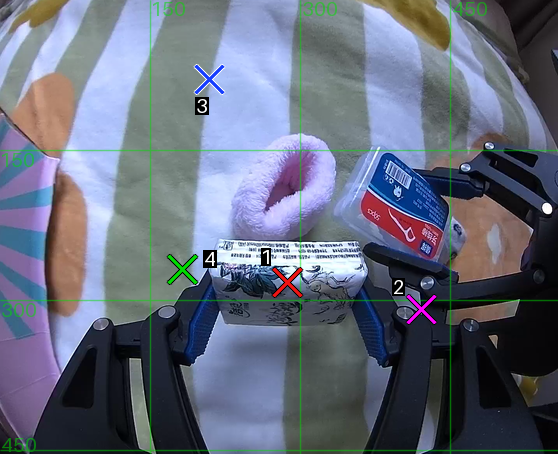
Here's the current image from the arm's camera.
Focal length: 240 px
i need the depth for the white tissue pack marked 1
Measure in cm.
8.7 cm

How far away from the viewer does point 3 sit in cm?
16.7 cm

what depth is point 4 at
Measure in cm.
15.7 cm

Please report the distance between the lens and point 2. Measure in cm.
10.0 cm

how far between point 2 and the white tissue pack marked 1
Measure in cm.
7.3 cm

